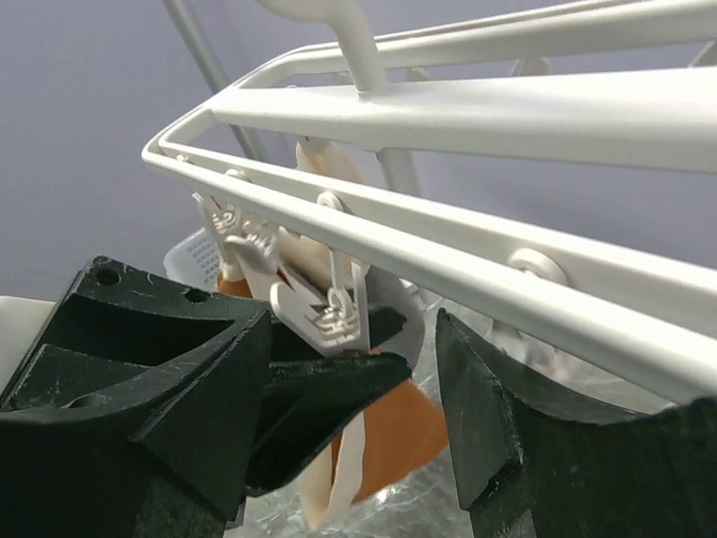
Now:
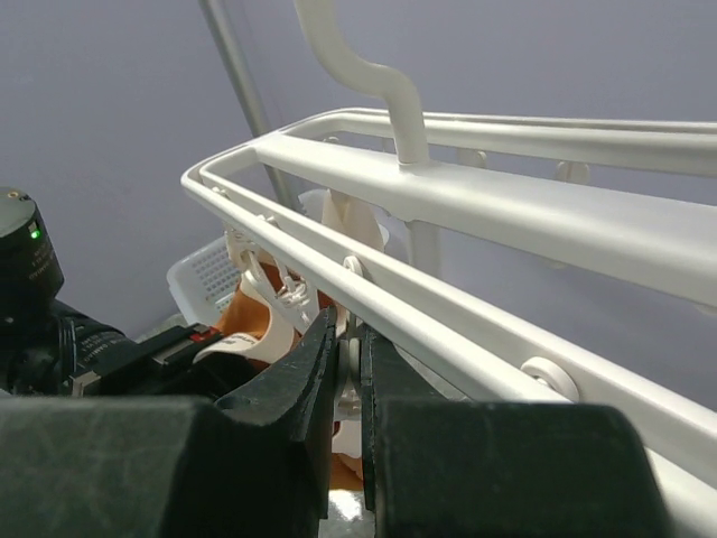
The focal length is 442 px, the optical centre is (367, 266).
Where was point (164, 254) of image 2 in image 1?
[159, 242]
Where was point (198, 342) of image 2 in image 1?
moved
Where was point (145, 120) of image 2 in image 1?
[124, 108]
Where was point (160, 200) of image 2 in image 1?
[149, 187]
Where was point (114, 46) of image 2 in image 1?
[83, 35]
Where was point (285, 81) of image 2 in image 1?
[259, 56]
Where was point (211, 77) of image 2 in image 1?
[185, 59]
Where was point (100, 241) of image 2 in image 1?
[94, 233]
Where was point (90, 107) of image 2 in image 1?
[67, 99]
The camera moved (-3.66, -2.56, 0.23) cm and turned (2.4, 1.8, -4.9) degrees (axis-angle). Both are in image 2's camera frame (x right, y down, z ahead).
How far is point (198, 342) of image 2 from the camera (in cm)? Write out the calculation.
Same point in image 1: it moved, so can't triangulate
Depth by eye ≈ 26.2 cm
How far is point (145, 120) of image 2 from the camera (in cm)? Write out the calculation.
Same point in image 1: (124, 108)
Lens distortion: small
Corrected for the turn = (124, 108) rotated by (-2.4, -1.8, 4.9) degrees = (123, 105)
Shift in x = 123 − 145 = -22 px
Pixels from centre = 123 − 367 = -244 px
Depth = (focal length × move right − pixels from centre × move ahead) ÷ shift = (442 × (-3.66) − (-244) × 0.23) ÷ (-22) = (-1617.72 − (-56.12)) ÷ (-22) = -1561.6 ÷ (-22) = 71.0 cm
